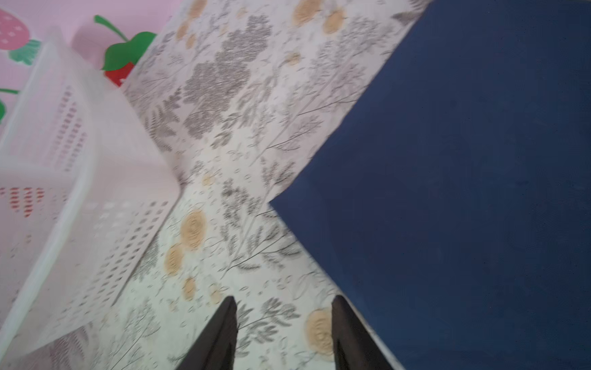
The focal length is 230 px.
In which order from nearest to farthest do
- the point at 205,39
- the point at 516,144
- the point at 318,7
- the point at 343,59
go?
the point at 516,144
the point at 343,59
the point at 318,7
the point at 205,39

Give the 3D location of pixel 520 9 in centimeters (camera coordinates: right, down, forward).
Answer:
(13.5, -9.9, 14.1)

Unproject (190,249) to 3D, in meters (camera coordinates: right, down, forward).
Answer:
(-0.110, 0.063, 0.235)

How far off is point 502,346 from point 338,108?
0.16 metres

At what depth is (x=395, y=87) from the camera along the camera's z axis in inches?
6.59

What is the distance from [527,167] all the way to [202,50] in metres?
0.34

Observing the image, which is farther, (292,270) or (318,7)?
(318,7)

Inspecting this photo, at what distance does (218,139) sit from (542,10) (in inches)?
10.15

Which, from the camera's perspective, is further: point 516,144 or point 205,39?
point 205,39

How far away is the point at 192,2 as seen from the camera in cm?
33.6

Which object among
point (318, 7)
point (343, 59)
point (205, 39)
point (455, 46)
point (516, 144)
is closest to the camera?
point (516, 144)

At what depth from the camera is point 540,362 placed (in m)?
0.11

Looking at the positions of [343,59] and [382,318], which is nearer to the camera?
[382,318]

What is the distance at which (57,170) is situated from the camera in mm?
393

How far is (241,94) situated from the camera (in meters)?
0.24

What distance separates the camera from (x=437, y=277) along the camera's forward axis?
0.444ft

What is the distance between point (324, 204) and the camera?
0.574 feet

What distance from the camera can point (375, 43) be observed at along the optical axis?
182 mm

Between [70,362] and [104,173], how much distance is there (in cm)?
32.2

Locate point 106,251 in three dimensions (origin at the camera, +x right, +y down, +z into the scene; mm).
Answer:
(-188, 62, 217)

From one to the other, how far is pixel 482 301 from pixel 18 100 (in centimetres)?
60.5

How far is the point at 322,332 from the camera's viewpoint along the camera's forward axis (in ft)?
0.53

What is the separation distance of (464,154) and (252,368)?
206 millimetres
